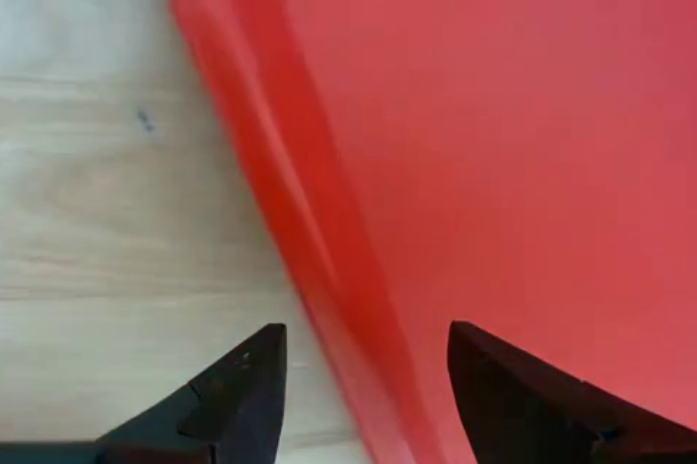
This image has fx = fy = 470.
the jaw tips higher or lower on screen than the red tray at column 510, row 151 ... lower
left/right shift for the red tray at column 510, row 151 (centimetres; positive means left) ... -4
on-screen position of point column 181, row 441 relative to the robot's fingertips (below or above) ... below
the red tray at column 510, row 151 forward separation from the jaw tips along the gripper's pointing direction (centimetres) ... 3
